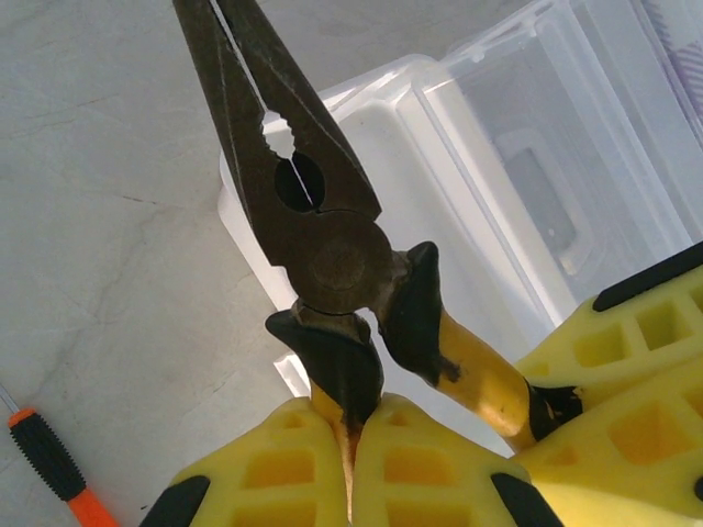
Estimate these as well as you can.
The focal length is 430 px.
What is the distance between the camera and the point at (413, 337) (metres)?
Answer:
0.076 metres
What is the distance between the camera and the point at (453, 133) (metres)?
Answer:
0.263 metres
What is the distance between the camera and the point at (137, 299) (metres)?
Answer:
0.230 metres
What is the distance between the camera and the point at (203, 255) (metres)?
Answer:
0.248 metres
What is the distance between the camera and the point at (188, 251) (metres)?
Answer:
0.245 metres
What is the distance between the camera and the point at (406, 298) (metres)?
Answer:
0.075 metres
